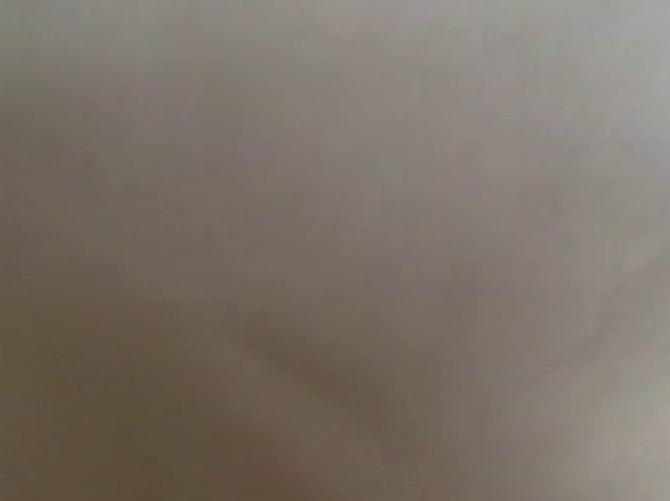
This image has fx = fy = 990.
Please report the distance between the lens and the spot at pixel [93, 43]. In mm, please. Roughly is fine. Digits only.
98
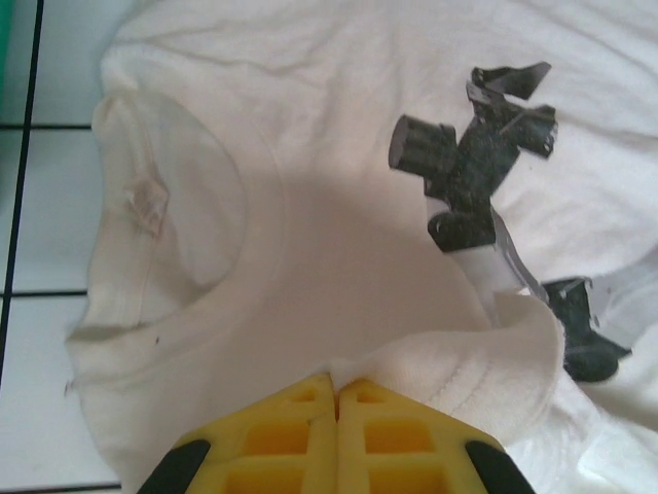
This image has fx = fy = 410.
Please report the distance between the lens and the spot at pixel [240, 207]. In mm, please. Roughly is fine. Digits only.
240
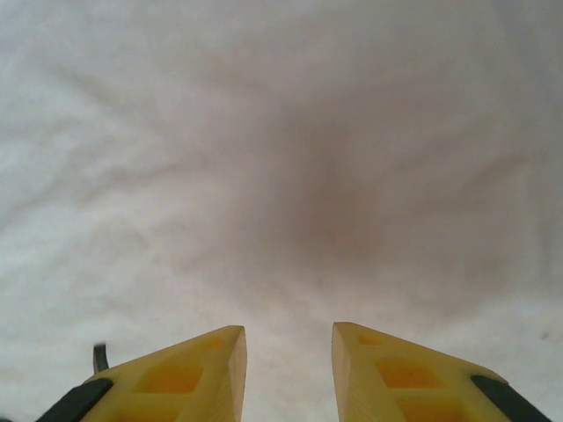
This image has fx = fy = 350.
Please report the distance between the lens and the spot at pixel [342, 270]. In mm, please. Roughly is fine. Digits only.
132
